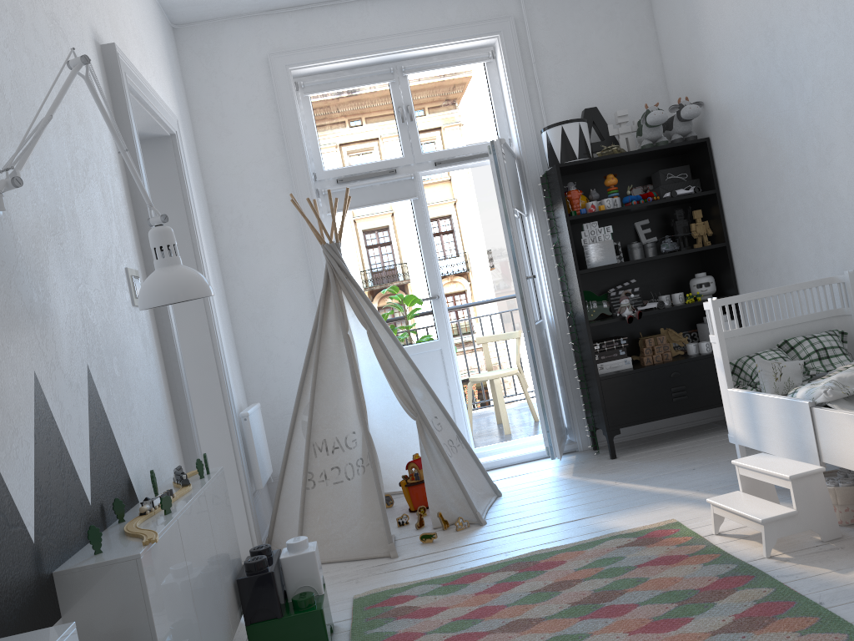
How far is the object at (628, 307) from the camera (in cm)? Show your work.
Edges: (621, 291), (639, 318)
True span ≈ 18.3 cm
Span in the image = √((639 - 621)² + (318 - 291)²) = 32 px
Focal length ≈ 740 px
Distance = focal length × true span / span in the image = 740 × 18.3 / 32 = 423.2 cm
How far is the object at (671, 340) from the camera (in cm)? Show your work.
Edges: (639, 340), (685, 351)
True span ≈ 28.5 cm
Span in the image = √((685 - 639)² + (351 - 340)²) = 47 px
Distance = focal length × true span / span in the image = 740 × 28.5 / 47 = 448.7 cm
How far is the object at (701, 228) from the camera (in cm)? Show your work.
Edges: (697, 209), (704, 246)
True span ≈ 22.2 cm
Span in the image = √((704 - 697)² + (246 - 209)²) = 38 px
Distance = focal length × true span / span in the image = 740 × 22.2 / 38 = 432.3 cm
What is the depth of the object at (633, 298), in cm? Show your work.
Edges: (608, 301), (640, 291)
True span ≈ 19.9 cm
Span in the image = √((640 - 608)² + (301 - 291)²) = 34 px
Distance = focal length × true span / span in the image = 740 × 19.9 / 34 = 433.1 cm
